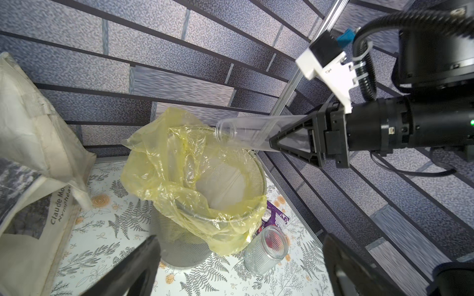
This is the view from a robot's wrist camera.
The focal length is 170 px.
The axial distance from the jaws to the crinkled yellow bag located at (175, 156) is 0.220 metres.
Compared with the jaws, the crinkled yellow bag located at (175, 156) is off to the left.
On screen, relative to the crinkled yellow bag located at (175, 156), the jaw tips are lower.
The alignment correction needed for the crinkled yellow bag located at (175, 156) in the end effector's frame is 0.125 metres left and 0.075 metres down.
